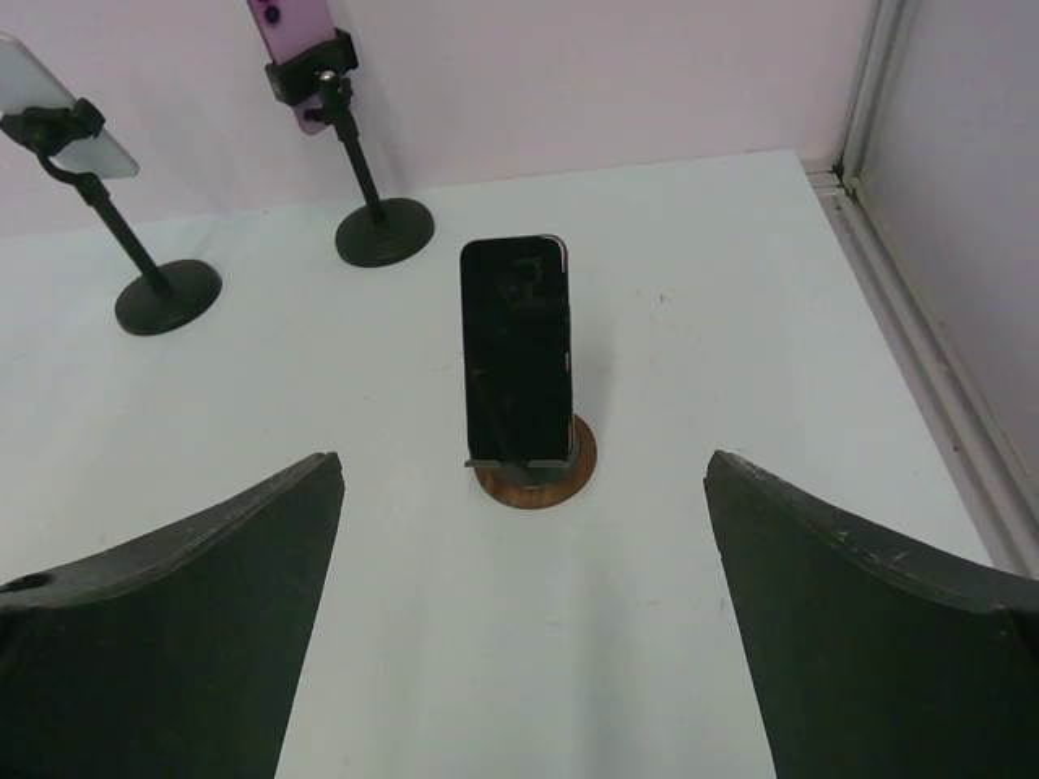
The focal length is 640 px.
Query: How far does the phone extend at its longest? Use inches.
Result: 6.6 inches.
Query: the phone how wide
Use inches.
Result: 2.7 inches.
